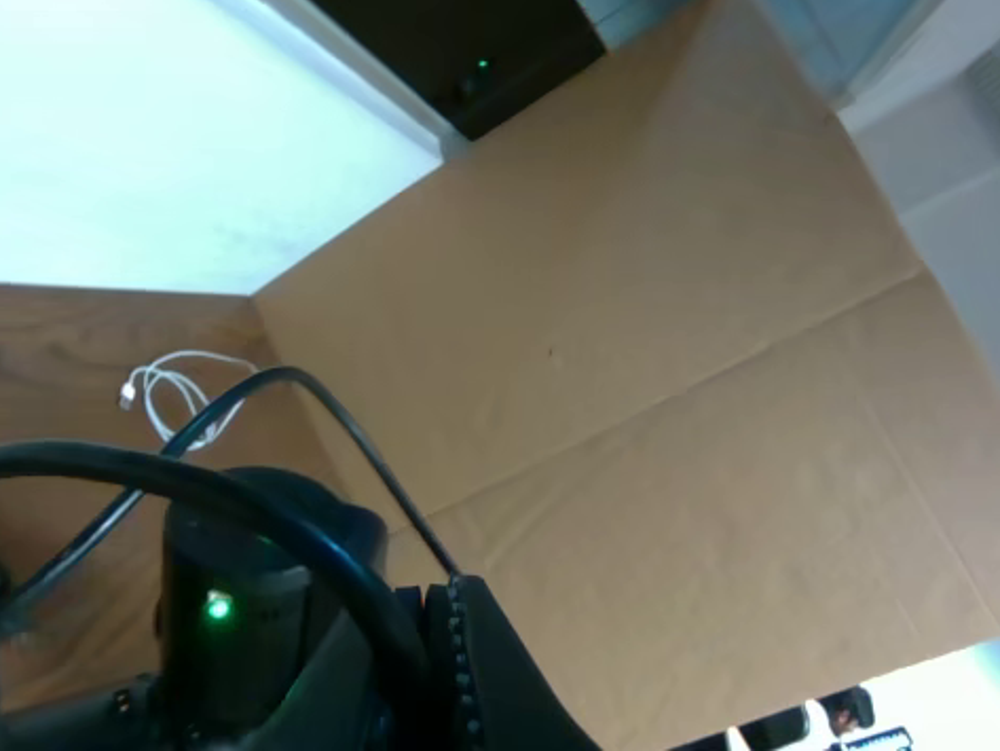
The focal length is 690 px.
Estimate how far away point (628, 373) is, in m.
0.856
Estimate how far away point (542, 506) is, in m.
0.910
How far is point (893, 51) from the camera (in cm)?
175.3
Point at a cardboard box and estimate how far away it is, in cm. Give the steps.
Position in the image: (631, 335)
Opposite edges: (494, 133), (835, 688)
Size in pixels = sqrt((835 - 494)**2 + (688 - 133)**2) = 651 px
Real size ~ 79.1 cm
Distance from the camera = focal length * real size / size in pixels = 690 * 79.1 / 651 = 83.8 cm
